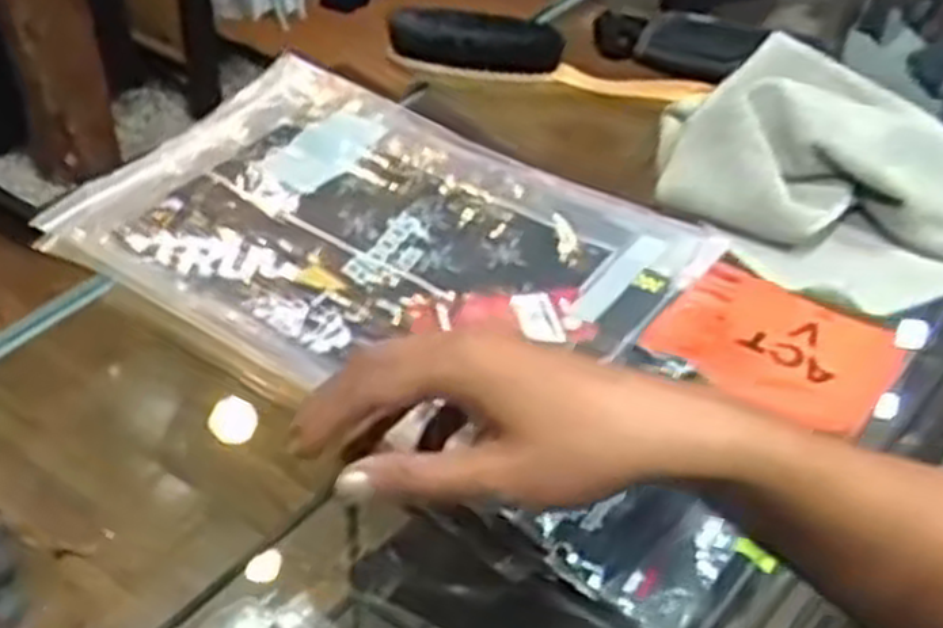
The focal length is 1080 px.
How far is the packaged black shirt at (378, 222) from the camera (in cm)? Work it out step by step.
Opposite edges: (37, 218), (722, 248)
Real size ~ 41.2 cm
Size in the image = sqrt((722 - 37)**2 + (248 - 218)**2) = 686 px
Depth = focal length * real size / size in the image = 1080 * 41.2 / 686 = 64.9 cm
